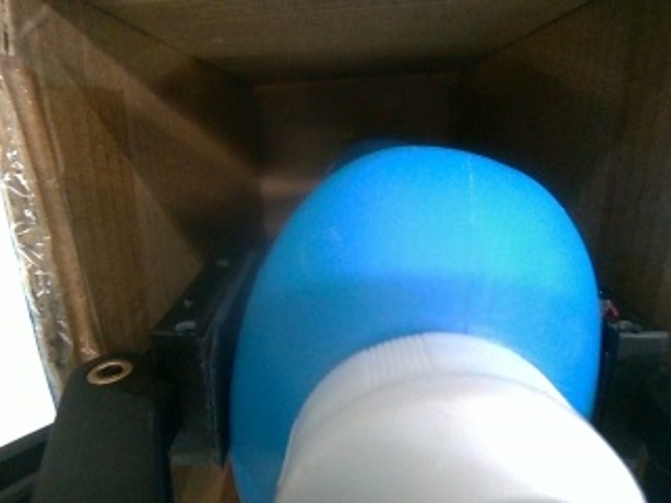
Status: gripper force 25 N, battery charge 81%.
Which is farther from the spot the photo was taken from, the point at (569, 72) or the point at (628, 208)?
point at (569, 72)
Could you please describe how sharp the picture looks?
Rather soft and slightly blurry.
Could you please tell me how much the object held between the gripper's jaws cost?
Sorry, the photo can't show that.
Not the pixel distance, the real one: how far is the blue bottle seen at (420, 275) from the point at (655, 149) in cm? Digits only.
4.9
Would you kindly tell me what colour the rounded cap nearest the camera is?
The cap is white.
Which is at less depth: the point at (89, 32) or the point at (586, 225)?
point at (89, 32)
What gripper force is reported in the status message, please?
It is 25 N.
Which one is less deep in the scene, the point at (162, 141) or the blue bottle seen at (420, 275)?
blue bottle seen at (420, 275)
